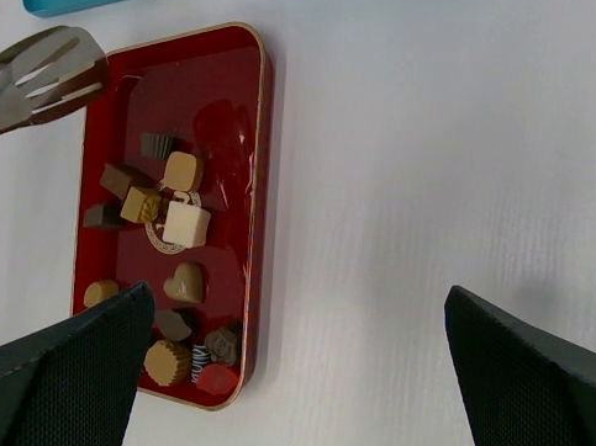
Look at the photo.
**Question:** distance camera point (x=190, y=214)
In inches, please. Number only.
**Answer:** 12.2

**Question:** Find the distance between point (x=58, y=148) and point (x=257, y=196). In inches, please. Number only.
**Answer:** 9.1

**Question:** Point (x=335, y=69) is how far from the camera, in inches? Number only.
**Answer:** 11.2

